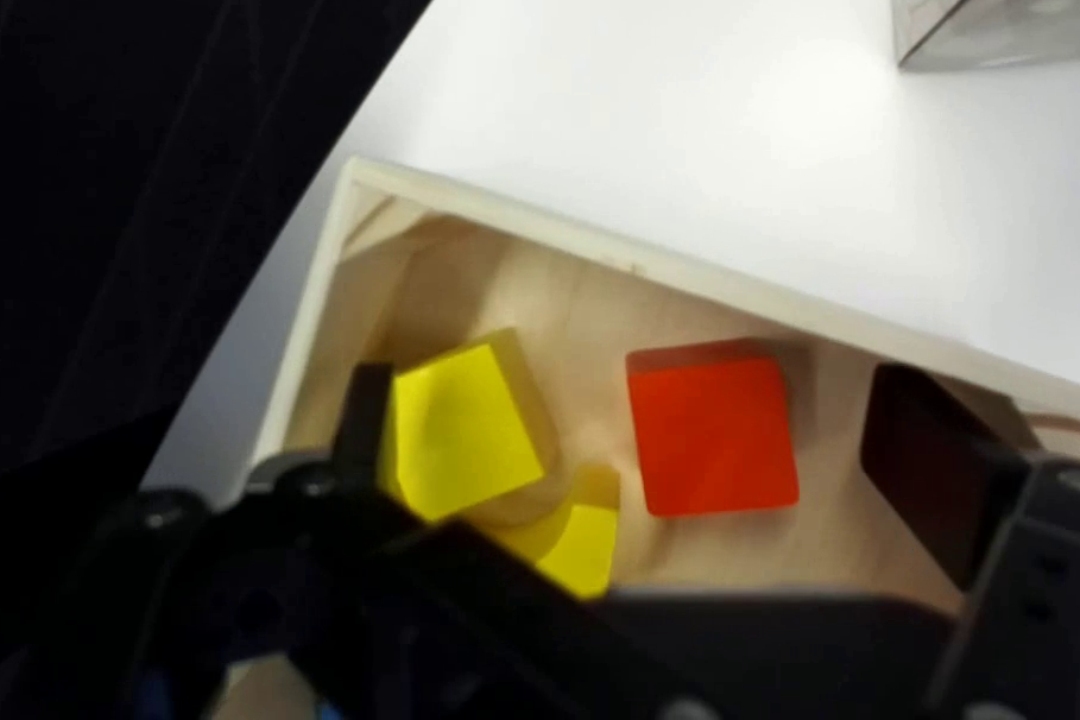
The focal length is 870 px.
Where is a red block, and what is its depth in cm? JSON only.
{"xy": [718, 434], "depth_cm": 16.6}
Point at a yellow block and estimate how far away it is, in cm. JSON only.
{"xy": [459, 434], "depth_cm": 17.3}
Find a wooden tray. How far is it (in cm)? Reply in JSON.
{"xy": [720, 288], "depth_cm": 13.8}
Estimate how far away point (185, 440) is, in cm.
22.6
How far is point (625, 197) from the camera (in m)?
0.196
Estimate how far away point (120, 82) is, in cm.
106.0
